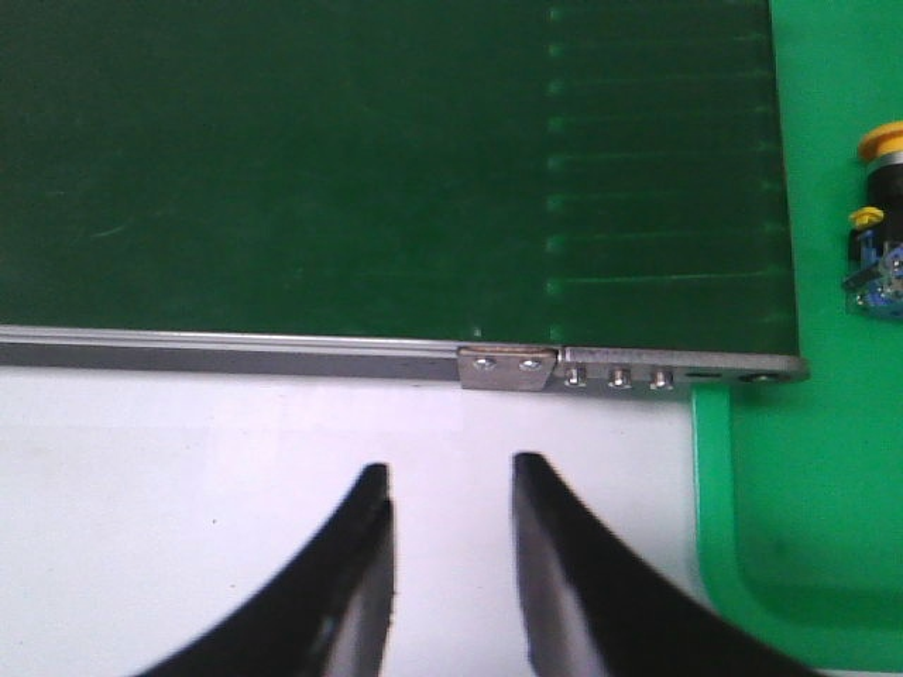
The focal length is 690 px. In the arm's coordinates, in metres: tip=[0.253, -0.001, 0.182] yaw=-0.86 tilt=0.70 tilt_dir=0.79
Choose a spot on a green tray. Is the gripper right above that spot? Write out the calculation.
Green tray: at (800, 459)
Where the gripper would land: (487, 540)
Offset right in the image: about 0.122 m
Offset up in the image: about 0.027 m
Image right, in the arm's axes = (cos(yaw), sin(yaw)) = (cos(-0.86), sin(-0.86)) = (0.652, -0.758)
Image up, in the arm's axes = (-sin(yaw), cos(yaw)) = (0.758, 0.652)
Move = offset right * image right + offset up * image up = 0.122 * (0.652, -0.758) + 0.027 * (0.758, 0.652) = (0.100, -0.075) m
Target = tip + move = (0.253, -0.001) + (0.100, -0.075) = (0.353, -0.076) m
Length of the move = sqrt(0.100^2 + (-0.075)^2) = 0.125 m
Lined up (within 0.02 m)? 0.125 >= 0.02, so no
